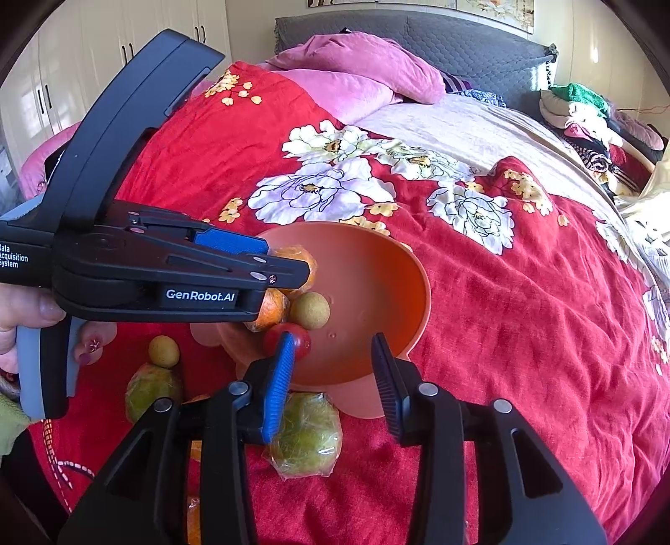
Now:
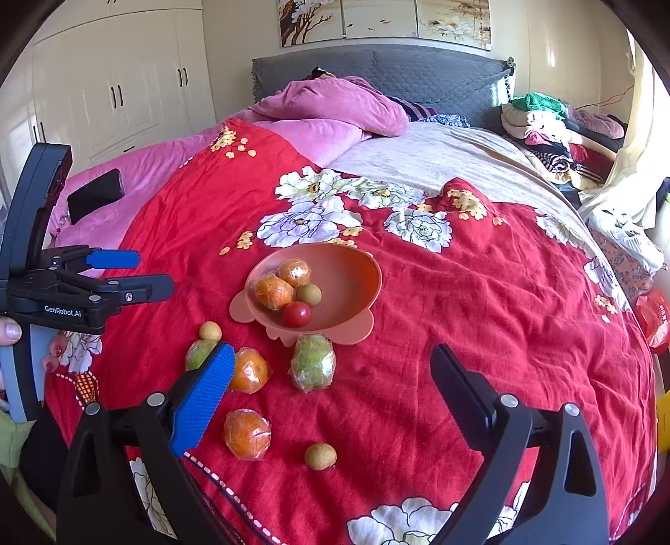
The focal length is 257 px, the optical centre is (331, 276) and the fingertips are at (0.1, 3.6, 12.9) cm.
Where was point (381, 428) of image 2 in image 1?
[397, 543]
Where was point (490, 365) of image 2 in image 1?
[556, 445]
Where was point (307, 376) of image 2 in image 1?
[292, 468]
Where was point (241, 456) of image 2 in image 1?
out of view
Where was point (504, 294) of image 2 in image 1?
[581, 334]
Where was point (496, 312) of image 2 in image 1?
[572, 362]
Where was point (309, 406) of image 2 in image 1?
[294, 499]
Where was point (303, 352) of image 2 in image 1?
[288, 431]
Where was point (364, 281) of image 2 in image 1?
[401, 297]
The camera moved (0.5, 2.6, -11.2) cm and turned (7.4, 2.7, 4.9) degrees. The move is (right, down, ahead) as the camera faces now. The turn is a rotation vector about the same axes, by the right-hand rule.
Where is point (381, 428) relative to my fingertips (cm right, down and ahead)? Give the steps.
Same point in image 1: (397, 543)
Lens distortion: too large to triangulate
Depth by eye ≈ 16.9 cm
Right of the camera ≈ 3.8 cm
Down from the camera ≈ 11.6 cm
Offset = (right, down, depth) − fingertips = (3.8, 11.6, 16.9) − (0.1, 3.6, 12.9) = (3.7, 8.0, 4.0) cm
Would the fingertips close on that exact spot? no
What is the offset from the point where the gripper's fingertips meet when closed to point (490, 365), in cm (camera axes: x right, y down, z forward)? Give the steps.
Same point in image 1: (556, 445)
Lens distortion: too large to triangulate
Depth by eye ≈ 19.2 cm
Right of the camera ≈ 14.4 cm
Down from the camera ≈ 8.1 cm
Offset = (right, down, depth) − fingertips = (14.4, 8.1, 19.2) − (0.1, 3.6, 12.9) = (14.3, 4.5, 6.3) cm
Would the fingertips close on that exact spot? no
